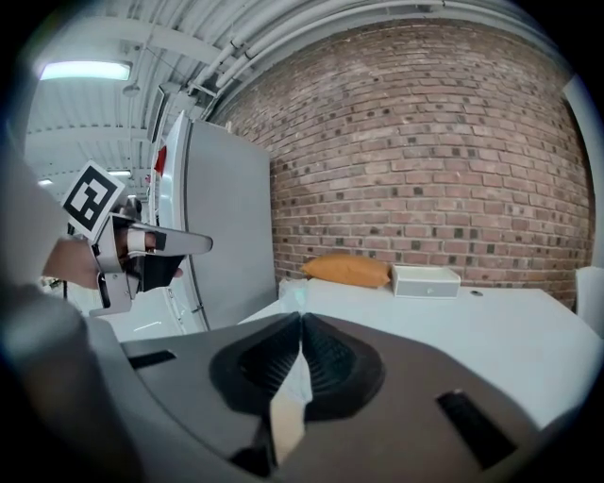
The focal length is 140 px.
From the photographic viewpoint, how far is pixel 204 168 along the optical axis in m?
0.497

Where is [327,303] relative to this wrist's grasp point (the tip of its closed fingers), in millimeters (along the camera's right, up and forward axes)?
(92, -160, 362)

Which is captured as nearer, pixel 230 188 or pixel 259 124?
pixel 230 188

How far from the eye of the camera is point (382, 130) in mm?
524

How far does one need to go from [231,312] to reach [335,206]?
77.2cm

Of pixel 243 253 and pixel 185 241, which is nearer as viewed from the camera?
pixel 185 241

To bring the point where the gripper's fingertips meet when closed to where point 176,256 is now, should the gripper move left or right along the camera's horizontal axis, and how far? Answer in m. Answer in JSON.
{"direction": "left", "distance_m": 0.163}

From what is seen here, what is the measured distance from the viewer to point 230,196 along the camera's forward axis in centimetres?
62.8

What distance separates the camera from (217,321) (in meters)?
0.577

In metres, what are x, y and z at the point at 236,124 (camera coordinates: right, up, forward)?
(-0.655, 1.170, 1.101)

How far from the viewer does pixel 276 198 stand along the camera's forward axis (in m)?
0.928

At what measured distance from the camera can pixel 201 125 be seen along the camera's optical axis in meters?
0.442

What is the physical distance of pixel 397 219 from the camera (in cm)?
56.5

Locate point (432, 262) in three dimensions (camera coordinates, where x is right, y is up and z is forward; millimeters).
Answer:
(576, -92, 499)

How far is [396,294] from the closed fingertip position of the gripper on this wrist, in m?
0.506

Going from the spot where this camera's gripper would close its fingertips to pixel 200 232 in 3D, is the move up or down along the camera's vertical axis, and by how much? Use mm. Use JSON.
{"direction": "up", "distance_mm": 92}

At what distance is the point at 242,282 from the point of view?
711 millimetres

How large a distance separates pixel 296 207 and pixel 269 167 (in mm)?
318

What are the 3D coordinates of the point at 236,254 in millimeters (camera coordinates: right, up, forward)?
(-332, -62, 678)

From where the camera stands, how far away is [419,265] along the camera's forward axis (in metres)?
0.533

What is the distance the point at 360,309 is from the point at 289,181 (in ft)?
2.577

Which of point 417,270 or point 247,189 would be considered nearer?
point 417,270

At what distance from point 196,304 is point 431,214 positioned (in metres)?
1.070

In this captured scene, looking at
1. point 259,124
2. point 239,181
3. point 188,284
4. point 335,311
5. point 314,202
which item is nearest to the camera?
point 335,311

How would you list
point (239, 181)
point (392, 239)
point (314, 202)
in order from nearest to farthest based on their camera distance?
point (392, 239), point (239, 181), point (314, 202)

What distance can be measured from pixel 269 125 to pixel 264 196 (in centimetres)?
59.5

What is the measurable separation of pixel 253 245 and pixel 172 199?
45.8 centimetres
